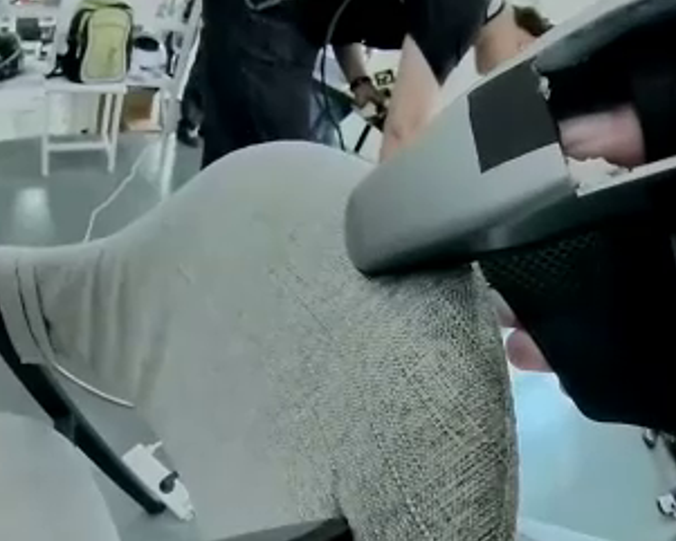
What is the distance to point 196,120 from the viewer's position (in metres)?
2.290

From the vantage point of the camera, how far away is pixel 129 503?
0.597 m

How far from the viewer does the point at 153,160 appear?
201.2 centimetres

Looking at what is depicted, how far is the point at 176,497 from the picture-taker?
0.626 metres

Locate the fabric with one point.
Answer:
[304, 353]

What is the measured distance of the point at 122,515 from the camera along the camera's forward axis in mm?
572

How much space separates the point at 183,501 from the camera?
624mm

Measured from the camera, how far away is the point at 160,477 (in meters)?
0.649
